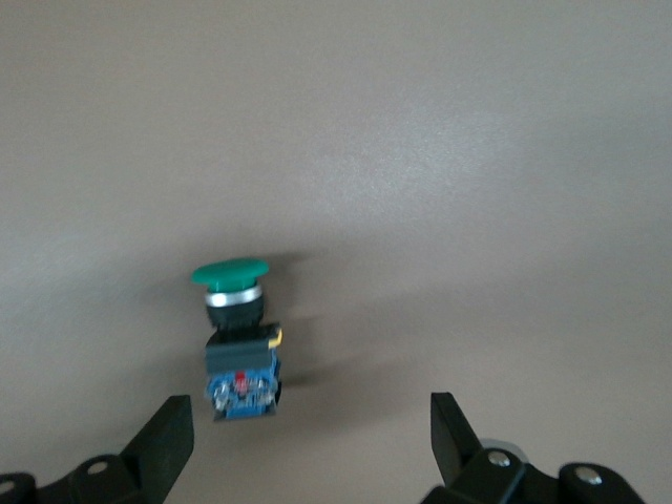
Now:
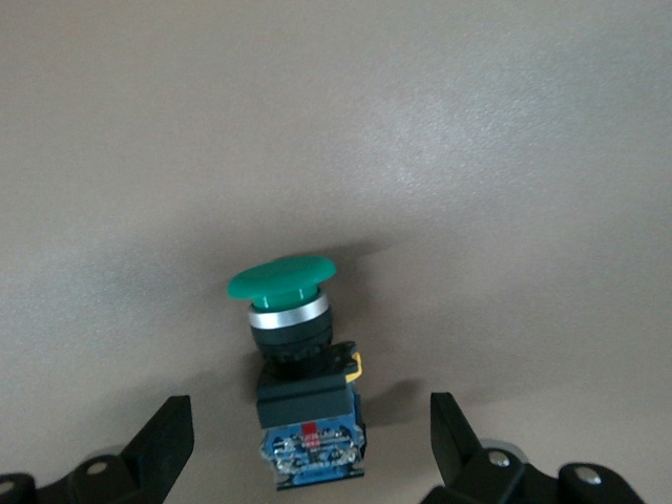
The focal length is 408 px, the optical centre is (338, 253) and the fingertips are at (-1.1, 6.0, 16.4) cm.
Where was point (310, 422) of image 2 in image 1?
[241, 373]
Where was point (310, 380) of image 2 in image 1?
[242, 342]
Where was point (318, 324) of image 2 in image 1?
[253, 306]
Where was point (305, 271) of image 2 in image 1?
[247, 268]
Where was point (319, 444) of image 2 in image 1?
[246, 390]
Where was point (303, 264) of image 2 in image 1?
[247, 263]
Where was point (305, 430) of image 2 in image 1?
[237, 379]
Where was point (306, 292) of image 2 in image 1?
[246, 282]
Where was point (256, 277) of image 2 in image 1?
[213, 269]
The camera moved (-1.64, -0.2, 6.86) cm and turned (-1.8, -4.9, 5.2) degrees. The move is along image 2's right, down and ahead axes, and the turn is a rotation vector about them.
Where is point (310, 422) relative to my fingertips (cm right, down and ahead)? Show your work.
In image 1: (241, 373)
Lens distortion: small
Corrected for the turn = (241, 373) rotated by (1.8, 4.9, -5.2) degrees = (288, 364)
Shift in y = 364 - 422 = -58 px
Pixels from centre = 364 - 253 = 111 px
Depth = (focal length · move down - pixels from centre · move ahead) / shift = (408 · (-0.2) - 111 · 6.86) / (-58) = (-81.6 - 761.46) / (-58) = -843.06 / (-58) = 14.5 cm
Right of the camera = (x - centre x) · depth / focal length = (310 - 338) · 14.5 / 408 = -1.0 cm
Down from the camera = (y - centre y) · depth / focal length = (422 - 253) · 14.5 / 408 = 6.0 cm
Offset = (right, down, depth) - fingertips = (-1.0, 6.0, 14.5) - (-1.1, 6.0, 16.4) = (0.1, 0.0, -1.9) cm
Would the fingertips close on that exact spot? yes
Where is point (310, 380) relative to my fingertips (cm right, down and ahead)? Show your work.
In image 1: (242, 342)
Lens distortion: small
Corrected for the turn = (242, 342) rotated by (1.8, 4.9, -5.2) degrees = (286, 334)
Shift in y = 334 - 380 = -46 px
Pixels from centre = 334 - 253 = 81 px
Depth = (focal length · move down - pixels from centre · move ahead) / shift = (408 · (-0.2) - 81 · 6.86) / (-46) = (-81.6 - 555.66) / (-46) = -637.26 / (-46) = 13.9 cm
Right of the camera = (x - centre x) · depth / focal length = (310 - 338) · 13.9 / 408 = -1.0 cm
Down from the camera = (y - centre y) · depth / focal length = (380 - 253) · 13.9 / 408 = 4.3 cm
Offset = (right, down, depth) - fingertips = (-1.0, 4.3, 13.9) - (-1.1, 6.0, 16.4) = (0.1, -1.7, -2.5) cm
Would the fingertips close on that exact spot? no
